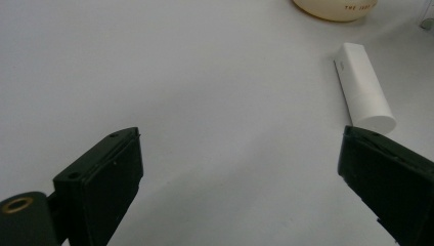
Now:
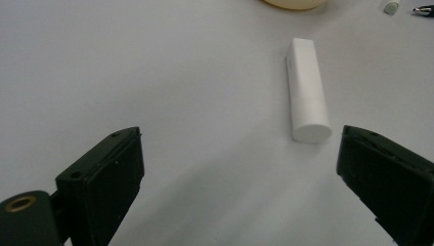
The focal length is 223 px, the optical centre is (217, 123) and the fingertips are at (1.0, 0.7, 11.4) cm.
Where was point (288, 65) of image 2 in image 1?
[338, 67]
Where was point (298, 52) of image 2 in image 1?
[350, 54]
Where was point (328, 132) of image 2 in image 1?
[393, 123]
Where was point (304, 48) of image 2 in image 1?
[356, 51]
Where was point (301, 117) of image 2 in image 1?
[363, 110]
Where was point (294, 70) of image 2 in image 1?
[348, 69]
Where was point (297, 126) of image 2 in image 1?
[360, 118]
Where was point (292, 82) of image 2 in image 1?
[345, 82]
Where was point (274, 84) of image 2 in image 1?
[326, 84]
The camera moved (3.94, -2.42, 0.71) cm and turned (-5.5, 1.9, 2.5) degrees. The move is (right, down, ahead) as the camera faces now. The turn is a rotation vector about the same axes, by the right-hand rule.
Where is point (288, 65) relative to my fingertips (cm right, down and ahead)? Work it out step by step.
In image 1: (338, 67)
Lens distortion: small
Corrected for the turn = (338, 67) rotated by (5.5, -1.9, -2.5) degrees = (329, 40)
Parallax in x = 329 - 288 = 41 px
Pixels from centre = 329 - 217 = 112 px
Depth = (focal length * move right - pixels from centre * move ahead) / parallax = (223 * 3.94 - 112 * 0.71) / 41 = (878.62 - 79.52) / 41 = 799.1 / 41 = 19.5 cm
Right of the camera = (x - centre x) * depth / focal length = (288 - 217) * 19.5 / 223 = 6.2 cm
Down from the camera = (y - centre y) * depth / focal length = (65 - 123) * 19.5 / 223 = -5.1 cm
From the fingertips = (right, down, depth) - fingertips = (6.2, -5.1, 19.5) - (1.0, 0.7, 11.4) = (5.2, -5.8, 8.1) cm
Between the fingers? no
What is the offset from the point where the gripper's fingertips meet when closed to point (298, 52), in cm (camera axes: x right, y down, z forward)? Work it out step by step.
In image 1: (350, 54)
Lens distortion: small
Corrected for the turn = (350, 54) rotated by (5.5, -1.9, -2.5) degrees = (341, 26)
Parallax in x = 341 - 298 = 43 px
Pixels from centre = 341 - 217 = 124 px
Depth = (focal length * move right - pixels from centre * move ahead) / parallax = (223 * 3.94 - 124 * 0.71) / 43 = (878.62 - 88.04) / 43 = 790.58 / 43 = 18.4 cm
Right of the camera = (x - centre x) * depth / focal length = (298 - 217) * 18.4 / 223 = 6.7 cm
Down from the camera = (y - centre y) * depth / focal length = (52 - 123) * 18.4 / 223 = -5.9 cm
From the fingertips = (right, down, depth) - fingertips = (6.7, -5.9, 18.4) - (1.0, 0.7, 11.4) = (5.7, -6.6, 7.0) cm
Between the fingers? no
